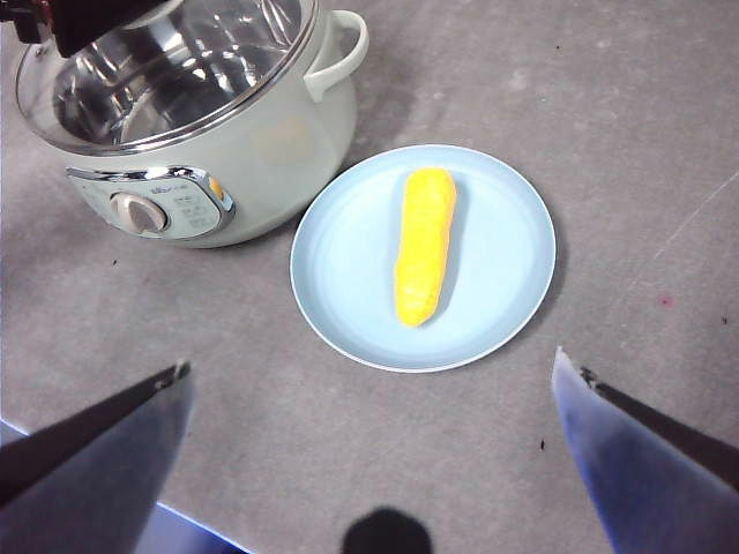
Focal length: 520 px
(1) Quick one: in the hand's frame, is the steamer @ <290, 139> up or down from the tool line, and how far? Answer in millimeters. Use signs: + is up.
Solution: +28
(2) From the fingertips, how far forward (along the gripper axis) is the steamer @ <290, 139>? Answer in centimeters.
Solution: 27.2
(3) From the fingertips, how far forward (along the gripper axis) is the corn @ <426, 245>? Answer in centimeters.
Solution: 24.2
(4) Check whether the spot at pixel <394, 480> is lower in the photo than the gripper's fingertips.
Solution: yes
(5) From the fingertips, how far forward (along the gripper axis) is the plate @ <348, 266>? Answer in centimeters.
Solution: 27.5
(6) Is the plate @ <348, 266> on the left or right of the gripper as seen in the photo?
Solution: left
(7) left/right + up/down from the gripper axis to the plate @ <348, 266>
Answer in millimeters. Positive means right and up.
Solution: [-24, -71]
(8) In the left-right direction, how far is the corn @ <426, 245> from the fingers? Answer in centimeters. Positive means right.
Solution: +3.5
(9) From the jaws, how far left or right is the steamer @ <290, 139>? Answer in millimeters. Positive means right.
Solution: -63
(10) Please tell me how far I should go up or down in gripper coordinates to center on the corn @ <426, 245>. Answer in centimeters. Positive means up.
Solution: -4.3
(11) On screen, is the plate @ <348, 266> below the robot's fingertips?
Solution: no
